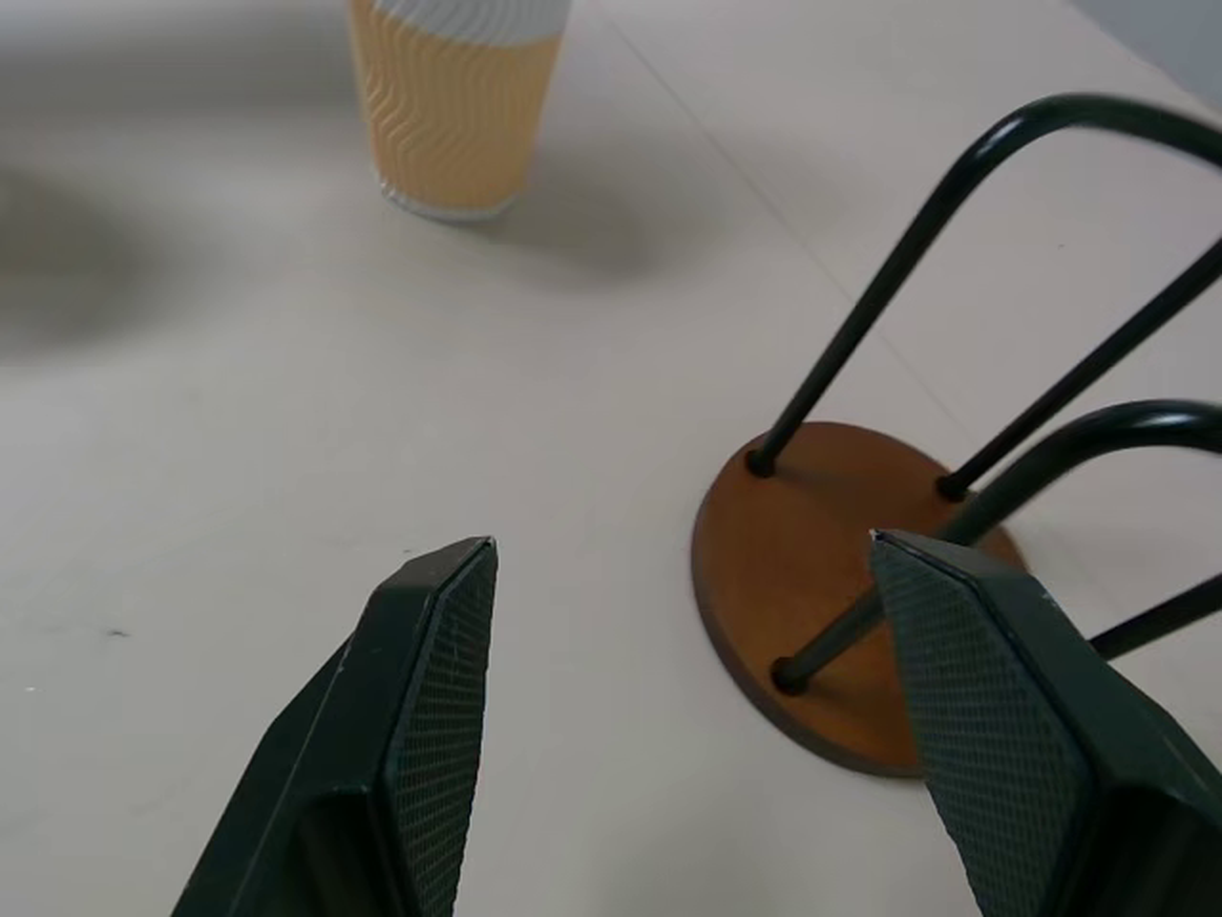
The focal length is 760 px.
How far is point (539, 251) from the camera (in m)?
0.268
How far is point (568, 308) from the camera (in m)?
0.256
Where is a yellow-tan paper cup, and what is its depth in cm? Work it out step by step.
Position in the image: (455, 71)
Edges: (365, 109), (541, 109)
Apparent span = 541 - 365 = 176 px
Actual span ~ 5.3 cm
Depth = focal length * actual span / apparent span = 760 * 5.3 / 176 = 22.9 cm
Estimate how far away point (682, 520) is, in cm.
22.0
